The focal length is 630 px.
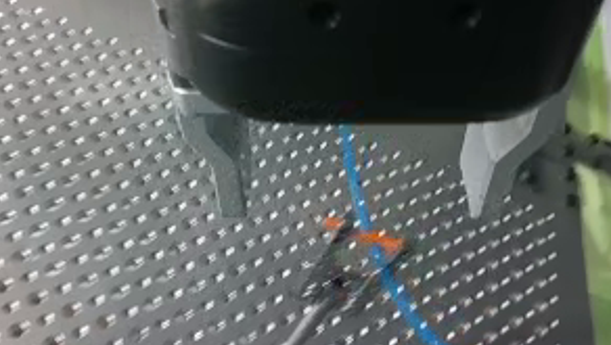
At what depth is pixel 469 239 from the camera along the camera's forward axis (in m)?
0.483

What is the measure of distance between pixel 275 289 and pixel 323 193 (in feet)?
0.294

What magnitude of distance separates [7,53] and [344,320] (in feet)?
0.988

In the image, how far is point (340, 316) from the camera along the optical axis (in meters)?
0.412

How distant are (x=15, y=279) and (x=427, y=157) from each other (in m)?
0.317

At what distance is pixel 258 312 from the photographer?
1.310 ft

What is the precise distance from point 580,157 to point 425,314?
25.3 cm

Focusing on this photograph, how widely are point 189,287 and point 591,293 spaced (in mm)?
307

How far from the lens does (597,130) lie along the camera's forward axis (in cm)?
61.4

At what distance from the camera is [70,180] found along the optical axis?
1.355 ft

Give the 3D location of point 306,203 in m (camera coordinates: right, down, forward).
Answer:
(0.001, 0.023, 0.459)

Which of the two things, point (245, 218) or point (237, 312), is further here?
point (245, 218)

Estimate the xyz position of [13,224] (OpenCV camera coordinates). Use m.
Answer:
(-0.174, 0.031, 0.383)

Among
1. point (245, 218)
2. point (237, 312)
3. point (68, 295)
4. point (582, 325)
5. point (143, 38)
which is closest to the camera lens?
point (68, 295)

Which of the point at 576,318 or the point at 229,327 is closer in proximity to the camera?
the point at 229,327

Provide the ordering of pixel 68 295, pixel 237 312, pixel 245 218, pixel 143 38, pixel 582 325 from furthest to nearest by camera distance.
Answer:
pixel 143 38 > pixel 582 325 > pixel 245 218 > pixel 237 312 > pixel 68 295

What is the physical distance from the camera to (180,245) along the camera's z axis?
1.340ft

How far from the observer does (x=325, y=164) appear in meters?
0.484

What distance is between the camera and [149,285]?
1.265 ft

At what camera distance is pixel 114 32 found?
1.638ft

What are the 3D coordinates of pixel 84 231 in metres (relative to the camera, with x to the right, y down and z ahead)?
(-0.136, 0.036, 0.394)

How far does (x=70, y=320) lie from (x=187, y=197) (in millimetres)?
110

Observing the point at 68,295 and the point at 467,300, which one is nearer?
the point at 68,295
